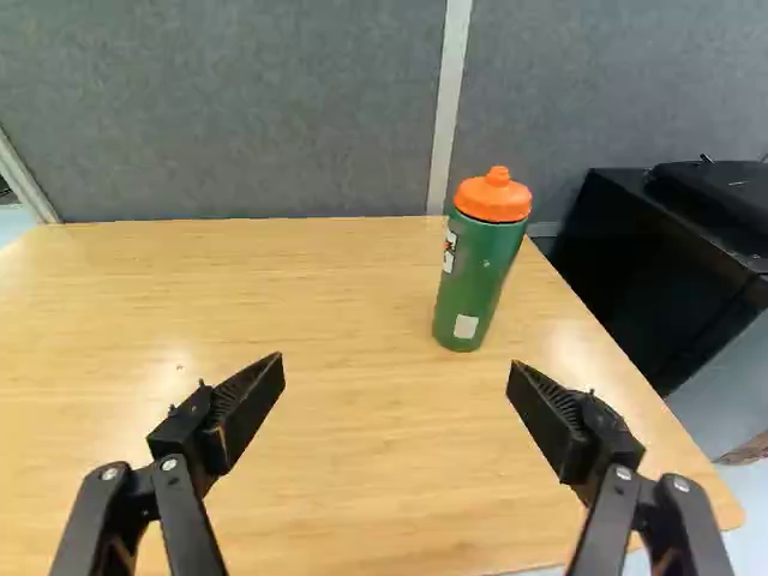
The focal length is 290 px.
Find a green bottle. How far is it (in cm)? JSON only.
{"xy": [489, 213], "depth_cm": 24.3}
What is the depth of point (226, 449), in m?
0.119
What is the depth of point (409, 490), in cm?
24.8
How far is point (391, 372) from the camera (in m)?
0.338
